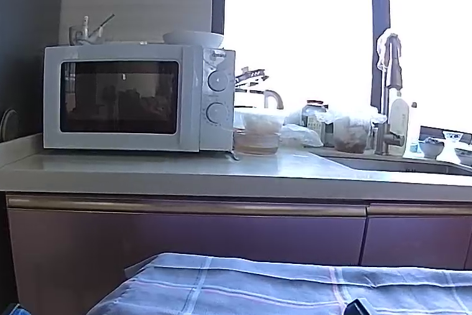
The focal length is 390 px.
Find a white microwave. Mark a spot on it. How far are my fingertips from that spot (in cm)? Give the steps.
Where the fingertips would meet: pixel (186, 297), depth: about 13.1 cm
White microwave: pixel (132, 96), depth: about 82.9 cm
Forward = object depth - fingertip depth = 82.9 - 13.1 = 69.8 cm
Right of the fingertips: about -12.2 cm
Down from the fingertips: about -25.8 cm
Total distance = sqrt(forward^2 + right^2 + down^2) = sqrt(69.8^2 + (-12.2)^2 + (-25.8)^2) = 75.4 cm
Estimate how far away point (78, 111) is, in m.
0.84
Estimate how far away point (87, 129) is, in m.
0.85
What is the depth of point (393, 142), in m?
1.15
